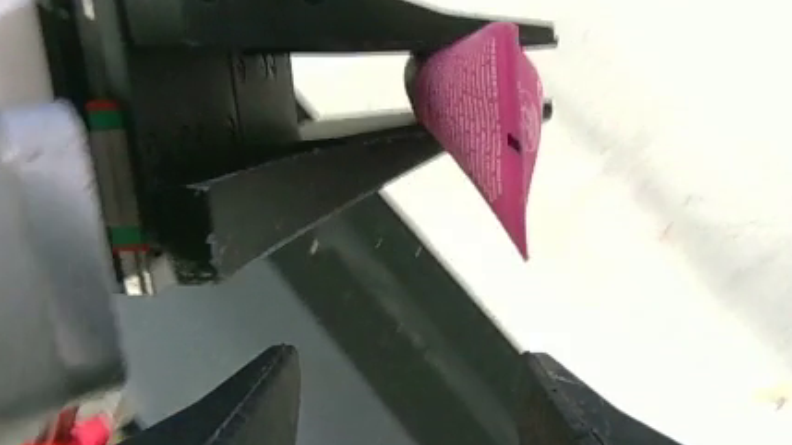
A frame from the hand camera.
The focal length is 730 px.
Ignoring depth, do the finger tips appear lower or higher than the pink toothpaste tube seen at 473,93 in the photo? Lower
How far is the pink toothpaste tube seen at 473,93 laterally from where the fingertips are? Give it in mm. Right 14 mm
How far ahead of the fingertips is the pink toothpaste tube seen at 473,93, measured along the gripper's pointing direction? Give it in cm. 4.5 cm
